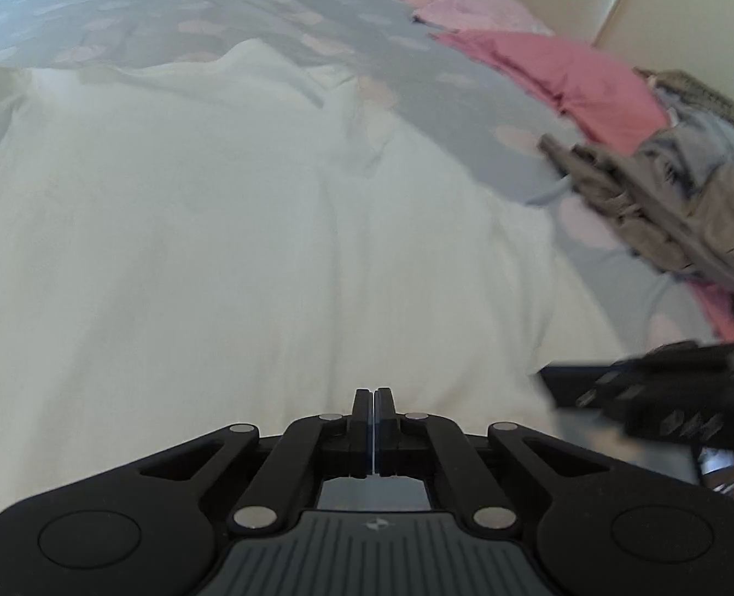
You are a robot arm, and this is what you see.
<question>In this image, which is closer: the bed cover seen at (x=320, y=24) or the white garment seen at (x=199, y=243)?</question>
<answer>The white garment</answer>
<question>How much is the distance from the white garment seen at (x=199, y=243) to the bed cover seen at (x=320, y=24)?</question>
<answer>0.520 metres</answer>
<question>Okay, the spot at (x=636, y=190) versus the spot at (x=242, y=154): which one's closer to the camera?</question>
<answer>The spot at (x=242, y=154)</answer>
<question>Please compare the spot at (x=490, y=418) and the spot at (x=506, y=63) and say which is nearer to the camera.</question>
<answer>The spot at (x=490, y=418)</answer>
